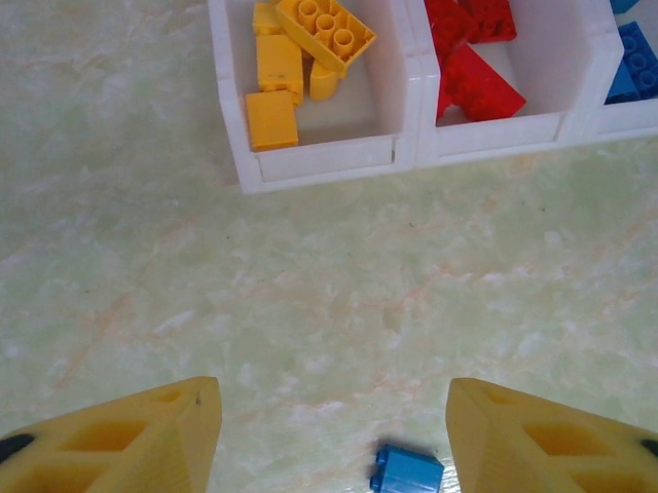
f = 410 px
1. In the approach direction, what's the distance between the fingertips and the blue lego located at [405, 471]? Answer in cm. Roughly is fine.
About 9 cm, forward only.
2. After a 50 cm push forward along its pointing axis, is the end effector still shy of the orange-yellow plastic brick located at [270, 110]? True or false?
false
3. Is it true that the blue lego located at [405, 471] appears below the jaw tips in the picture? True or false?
True.
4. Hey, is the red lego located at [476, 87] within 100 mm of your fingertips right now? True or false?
false
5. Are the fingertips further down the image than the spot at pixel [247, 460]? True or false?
False.
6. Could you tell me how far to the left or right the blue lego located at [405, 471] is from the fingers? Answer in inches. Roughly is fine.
My estimate is 2 in to the right.
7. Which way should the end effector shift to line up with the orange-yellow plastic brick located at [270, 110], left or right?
The orange-yellow plastic brick located at [270, 110]? left.
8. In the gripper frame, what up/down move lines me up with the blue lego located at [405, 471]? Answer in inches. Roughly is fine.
Go 7 in down.
